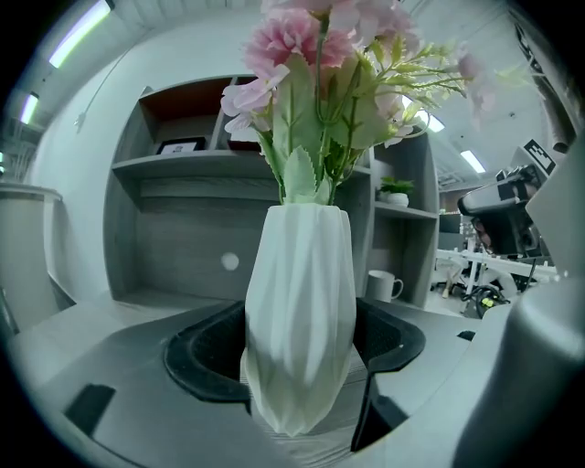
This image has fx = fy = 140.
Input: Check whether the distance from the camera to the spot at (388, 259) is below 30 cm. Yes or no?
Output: No
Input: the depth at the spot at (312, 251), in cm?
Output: About 7.3 cm
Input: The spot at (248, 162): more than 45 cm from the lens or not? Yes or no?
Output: No
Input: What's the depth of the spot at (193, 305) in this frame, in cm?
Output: About 28.6 cm
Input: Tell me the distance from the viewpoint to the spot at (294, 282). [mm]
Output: About 71 mm
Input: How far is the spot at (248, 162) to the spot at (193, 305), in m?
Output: About 0.368 m
